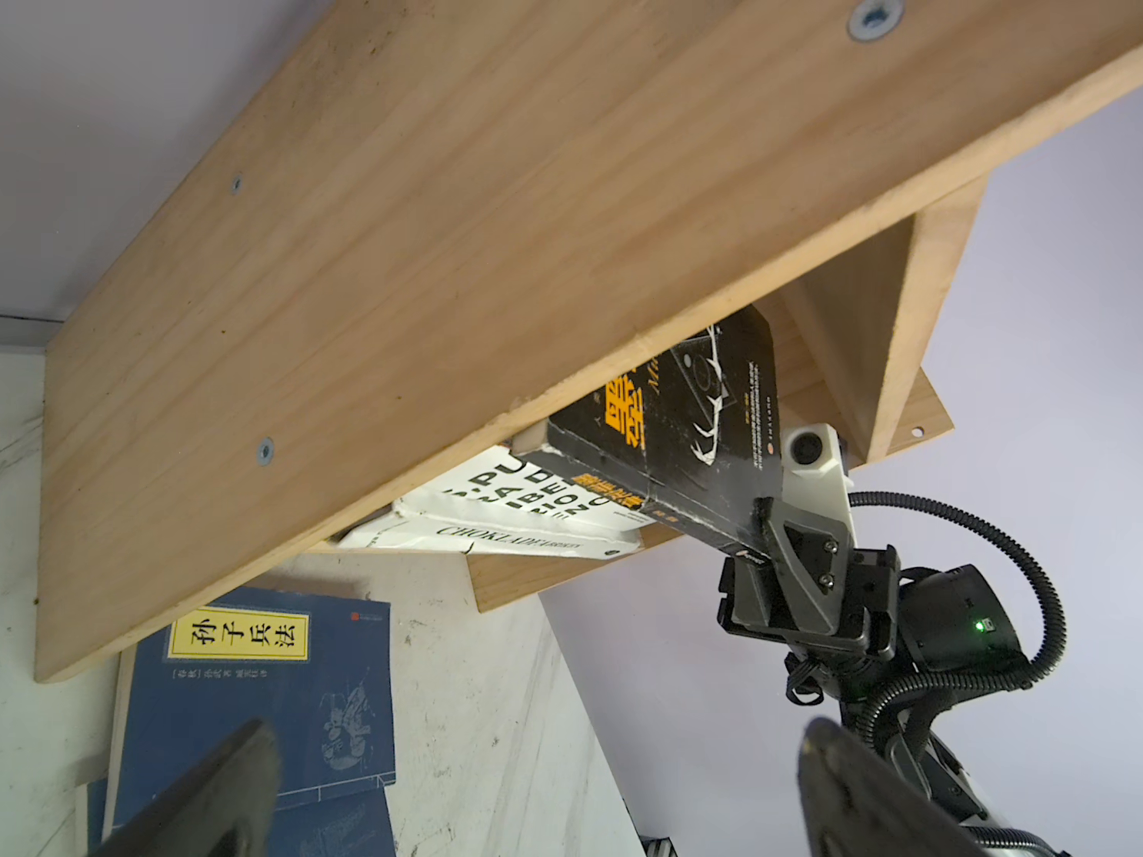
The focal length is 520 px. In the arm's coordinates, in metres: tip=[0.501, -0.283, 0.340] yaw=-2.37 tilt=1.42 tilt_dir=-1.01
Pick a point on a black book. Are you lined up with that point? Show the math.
Black book: at (683, 423)
Where the gripper would land, going straight down: below the image
Error right in the image ≈ 0.076 m
Error up in the image ≈ 0.148 m
Image right, in the arm's axes = (cos(yaw), sin(yaw)) = (cos(-2.37), sin(-2.37)) = (-0.717, -0.697)
Image up, in the arm's axes = (-sin(yaw), cos(yaw)) = (0.697, -0.717)
Move = error right × image right + error up × image up = 0.076 × (-0.717, -0.697) + 0.148 × (0.697, -0.717) = (0.049, -0.159) m
Target = tip + move = (0.501, -0.283) + (0.049, -0.159) = (0.550, -0.442) m
Distance to move = √(0.049² + (-0.159)²) = 0.166 m
Lined up (within 0.02 m)? 0.166 ≥ 0.02, so no
